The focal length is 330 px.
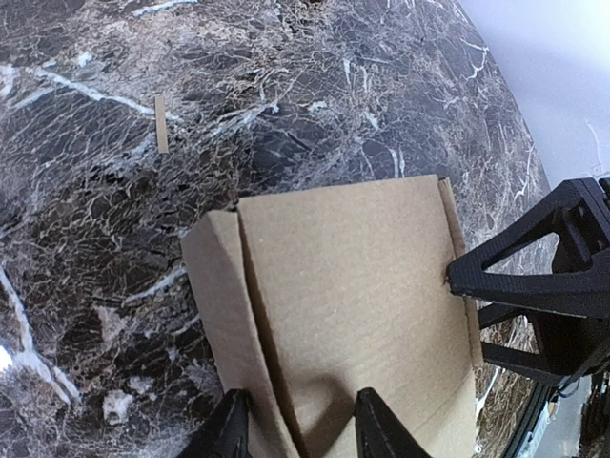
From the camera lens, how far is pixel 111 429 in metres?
0.106

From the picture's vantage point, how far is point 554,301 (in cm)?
9.8

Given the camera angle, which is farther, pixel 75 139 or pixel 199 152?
pixel 199 152

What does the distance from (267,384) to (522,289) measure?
103mm

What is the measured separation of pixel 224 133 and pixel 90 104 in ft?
0.226

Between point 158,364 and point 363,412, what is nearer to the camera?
point 363,412

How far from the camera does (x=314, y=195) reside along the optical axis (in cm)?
10.2

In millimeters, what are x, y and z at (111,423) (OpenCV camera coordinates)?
(-79, 82, 107)

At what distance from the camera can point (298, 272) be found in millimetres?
93

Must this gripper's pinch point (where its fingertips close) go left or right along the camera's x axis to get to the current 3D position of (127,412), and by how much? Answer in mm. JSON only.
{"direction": "left", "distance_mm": 75}

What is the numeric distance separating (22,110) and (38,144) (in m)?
0.021

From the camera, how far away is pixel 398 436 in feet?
0.205

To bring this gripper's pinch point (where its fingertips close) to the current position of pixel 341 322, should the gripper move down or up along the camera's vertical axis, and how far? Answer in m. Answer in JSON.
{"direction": "up", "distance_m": 0.026}

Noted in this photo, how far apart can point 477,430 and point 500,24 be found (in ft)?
1.883

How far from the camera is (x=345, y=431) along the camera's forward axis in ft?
0.302

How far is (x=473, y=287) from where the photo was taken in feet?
0.406

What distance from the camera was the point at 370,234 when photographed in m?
0.111

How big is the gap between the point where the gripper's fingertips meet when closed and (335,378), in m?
0.013

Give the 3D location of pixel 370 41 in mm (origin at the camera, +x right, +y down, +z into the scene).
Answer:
(61, -156, 235)

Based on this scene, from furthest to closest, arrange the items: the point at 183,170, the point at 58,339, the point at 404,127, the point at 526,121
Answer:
the point at 526,121
the point at 404,127
the point at 183,170
the point at 58,339

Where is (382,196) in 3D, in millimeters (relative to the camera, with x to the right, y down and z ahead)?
(32, -13, 120)

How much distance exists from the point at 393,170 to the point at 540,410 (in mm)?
430

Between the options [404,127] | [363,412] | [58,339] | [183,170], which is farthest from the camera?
[404,127]

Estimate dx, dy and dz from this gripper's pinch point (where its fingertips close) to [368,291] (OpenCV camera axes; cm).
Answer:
(2.1, -3.4, 1.4)

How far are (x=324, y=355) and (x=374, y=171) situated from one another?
144 millimetres

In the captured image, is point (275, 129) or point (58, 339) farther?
point (275, 129)

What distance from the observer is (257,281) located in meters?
0.085
